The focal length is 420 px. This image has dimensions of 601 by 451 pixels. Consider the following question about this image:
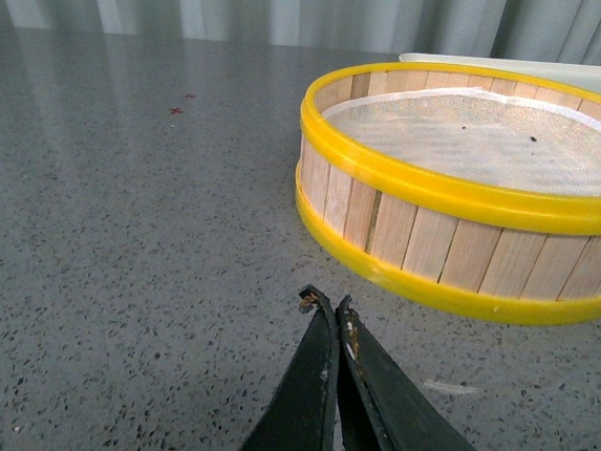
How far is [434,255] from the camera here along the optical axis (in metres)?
0.191

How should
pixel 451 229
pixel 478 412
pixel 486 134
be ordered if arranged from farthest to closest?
pixel 486 134, pixel 451 229, pixel 478 412

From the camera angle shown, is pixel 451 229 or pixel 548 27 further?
pixel 548 27

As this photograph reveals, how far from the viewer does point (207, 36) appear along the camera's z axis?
2.279ft

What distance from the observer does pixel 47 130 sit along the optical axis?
0.358m

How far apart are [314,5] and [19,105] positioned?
467 mm

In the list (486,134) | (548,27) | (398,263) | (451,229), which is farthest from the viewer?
(548,27)

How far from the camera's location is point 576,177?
0.274m

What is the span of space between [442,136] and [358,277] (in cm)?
15.4

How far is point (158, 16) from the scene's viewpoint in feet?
2.254

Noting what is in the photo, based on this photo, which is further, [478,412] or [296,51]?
[296,51]

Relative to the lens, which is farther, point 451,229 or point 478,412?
point 451,229

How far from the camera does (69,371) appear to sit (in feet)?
0.530

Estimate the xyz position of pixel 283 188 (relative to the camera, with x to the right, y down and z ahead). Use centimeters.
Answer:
(-1.2, -2.6, 29.4)

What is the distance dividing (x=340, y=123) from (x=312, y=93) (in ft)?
0.172

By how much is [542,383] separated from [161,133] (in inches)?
12.91

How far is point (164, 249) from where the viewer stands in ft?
0.755

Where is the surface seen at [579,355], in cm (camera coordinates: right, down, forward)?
(12.3, 5.7, 18.6)

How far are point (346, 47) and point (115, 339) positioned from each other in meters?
0.663

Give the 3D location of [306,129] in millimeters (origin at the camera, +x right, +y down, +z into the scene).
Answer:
(3, -53, 232)

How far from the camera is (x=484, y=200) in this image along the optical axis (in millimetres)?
170

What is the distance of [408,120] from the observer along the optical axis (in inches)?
13.36

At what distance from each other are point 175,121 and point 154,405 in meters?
0.296
